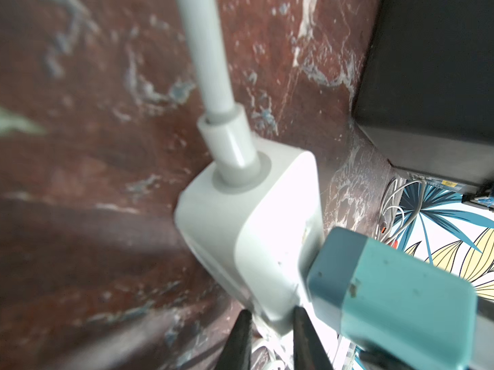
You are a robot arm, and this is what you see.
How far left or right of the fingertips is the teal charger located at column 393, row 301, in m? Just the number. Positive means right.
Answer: 0.037
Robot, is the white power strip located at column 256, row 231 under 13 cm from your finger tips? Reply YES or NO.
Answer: YES.
